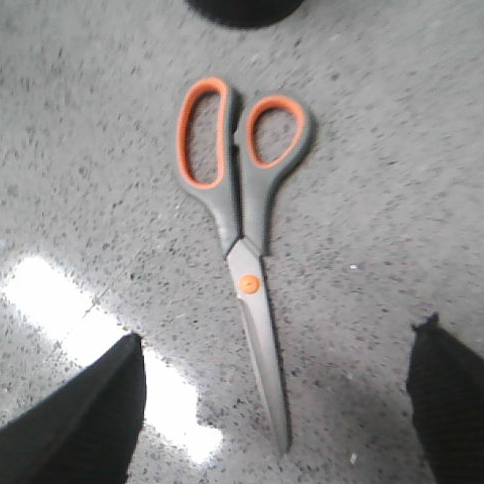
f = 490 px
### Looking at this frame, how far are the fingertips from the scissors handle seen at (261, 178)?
It's 16 centimeters.

